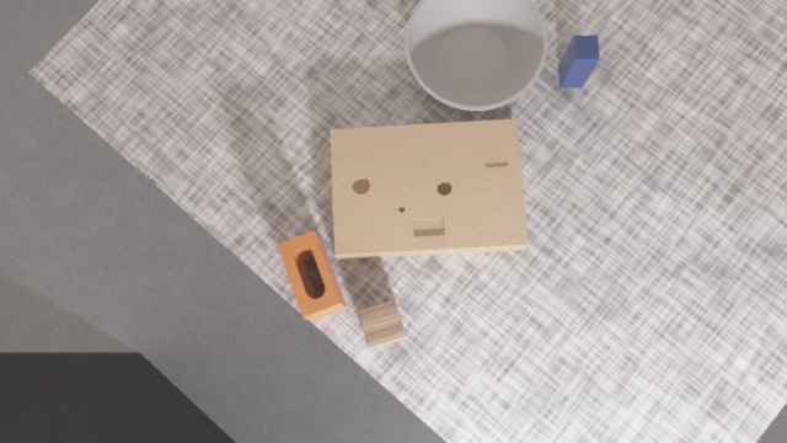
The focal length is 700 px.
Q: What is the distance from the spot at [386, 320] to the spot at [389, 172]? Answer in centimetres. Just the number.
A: 13
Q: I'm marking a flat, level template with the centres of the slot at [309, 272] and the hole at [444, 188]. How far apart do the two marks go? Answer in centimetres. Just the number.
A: 13
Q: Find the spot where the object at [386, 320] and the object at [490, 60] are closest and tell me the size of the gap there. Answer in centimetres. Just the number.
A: 17
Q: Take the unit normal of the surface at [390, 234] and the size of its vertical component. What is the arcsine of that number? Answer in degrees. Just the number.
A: 90
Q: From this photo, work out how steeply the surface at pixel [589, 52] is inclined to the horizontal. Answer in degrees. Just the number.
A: 1
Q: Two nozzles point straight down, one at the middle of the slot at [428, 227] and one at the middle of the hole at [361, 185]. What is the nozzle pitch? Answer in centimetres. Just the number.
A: 7
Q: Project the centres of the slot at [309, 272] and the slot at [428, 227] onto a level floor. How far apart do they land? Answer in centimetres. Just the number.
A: 11
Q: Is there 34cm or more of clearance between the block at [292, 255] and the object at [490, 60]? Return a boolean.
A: False
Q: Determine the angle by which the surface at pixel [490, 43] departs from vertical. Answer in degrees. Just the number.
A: 90
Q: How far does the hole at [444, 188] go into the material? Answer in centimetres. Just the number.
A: 1
